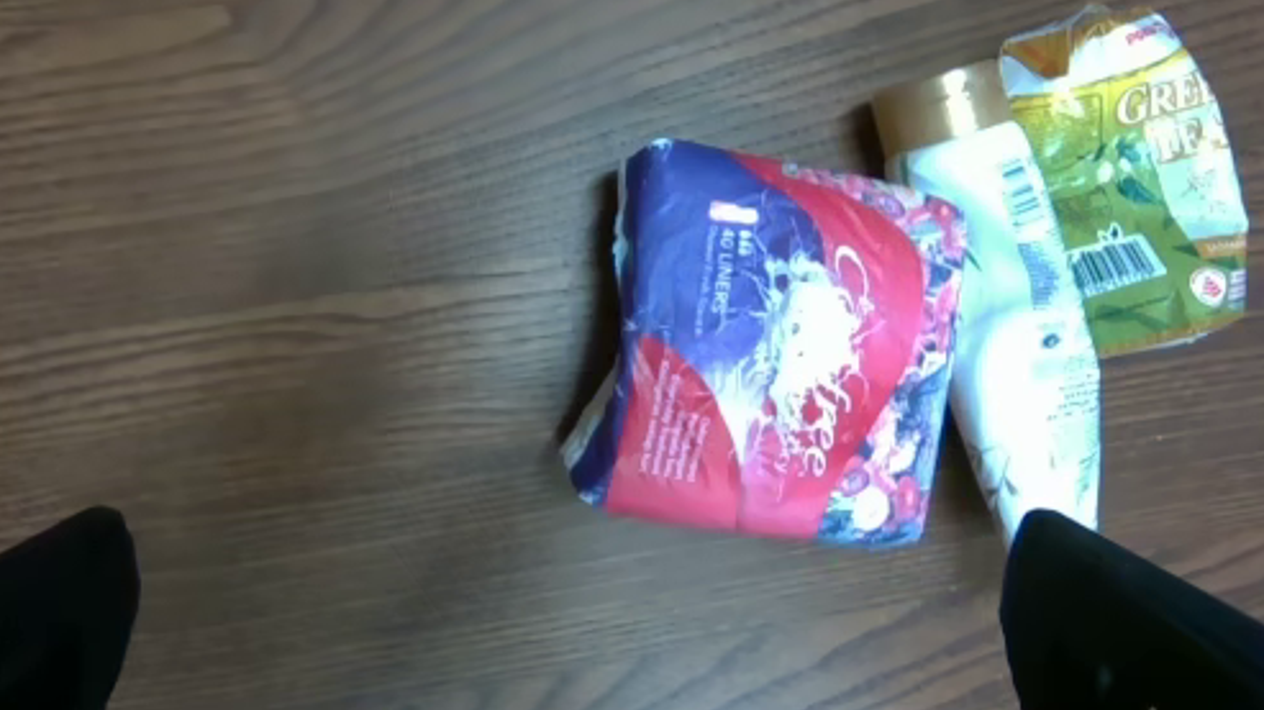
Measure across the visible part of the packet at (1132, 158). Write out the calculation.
Physical span ~ 12.9 cm
Edge pixels: (1081, 14), (1197, 337)
Span in pixels = sqrt((1197 - 1081)**2 + (337 - 14)**2) = 343 px
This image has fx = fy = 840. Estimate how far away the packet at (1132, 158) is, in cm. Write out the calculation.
Depth = focal length * physical span / span in pixels = 840 * 12.9 / 343 = 31.6 cm
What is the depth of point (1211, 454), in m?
0.357
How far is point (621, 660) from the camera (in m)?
0.331
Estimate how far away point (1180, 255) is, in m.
0.311
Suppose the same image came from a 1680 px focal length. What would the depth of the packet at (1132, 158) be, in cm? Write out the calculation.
Depth = focal length * physical span / span in pixels = 1680 * 12.9 / 343 = 63.2 cm
